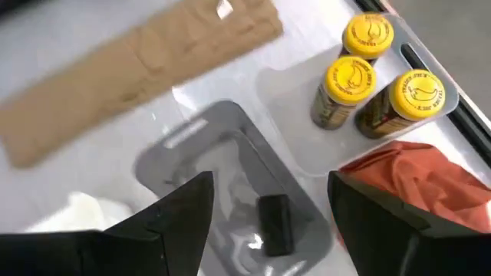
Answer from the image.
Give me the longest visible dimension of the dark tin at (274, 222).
2.3 inches.
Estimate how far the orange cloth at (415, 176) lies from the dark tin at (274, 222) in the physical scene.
7.0 inches.
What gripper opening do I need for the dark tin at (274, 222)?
1.2 inches.
